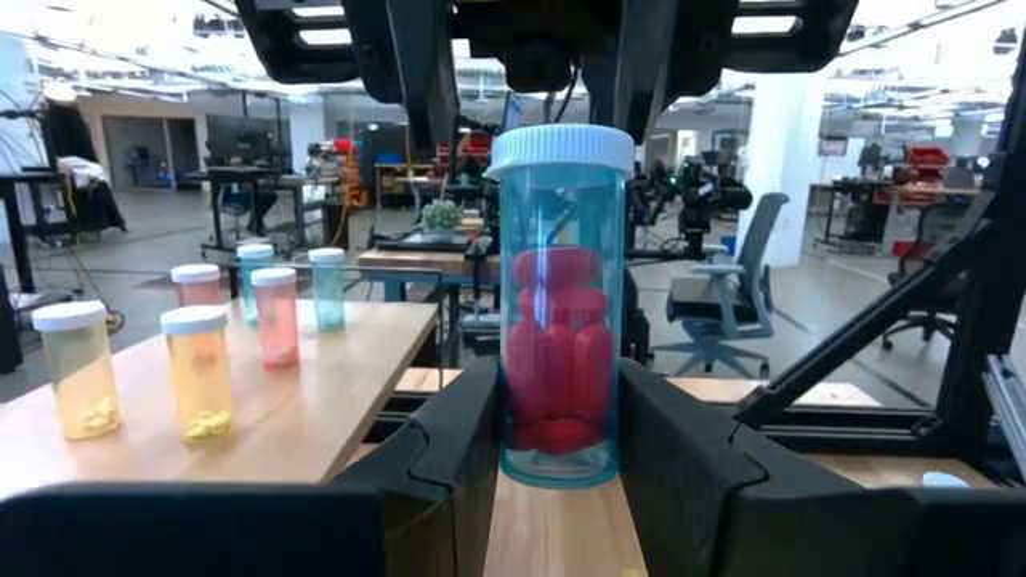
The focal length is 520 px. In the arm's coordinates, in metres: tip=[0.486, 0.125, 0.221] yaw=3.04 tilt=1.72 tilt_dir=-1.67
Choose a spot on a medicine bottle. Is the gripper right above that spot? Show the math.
Medicine bottle: pixel (558, 305)
Spot straight below the gripper: below the picture
Gap right in the picture ≈ -0.002 m
Gap up in the picture ≈ -0.012 m, after correcting for the viewing angle (in raw pixels, the point is above the landing spot)
Picture right, in the arm's axes = (cos(yaw), sin(yaw)) = (cos(3.04), sin(3.04)) = (-0.995, 0.101)
Picture up, in the arm's axes = (-sin(yaw), cos(yaw)) = (-0.101, -0.995)
Move = gap right × picture right + gap up × picture up = -0.002 × (-0.995, 0.101) + (-0.012) × (-0.101, -0.995) = (0.003, 0.012) m
Target = tip + move = (0.486, 0.125) + (0.003, 0.012) = (0.489, 0.137) m
Length of the move = √(0.003² + 0.012²) = 0.012 m
Lined up (within 0.02 m)? 0.012 < 0.02, so yes
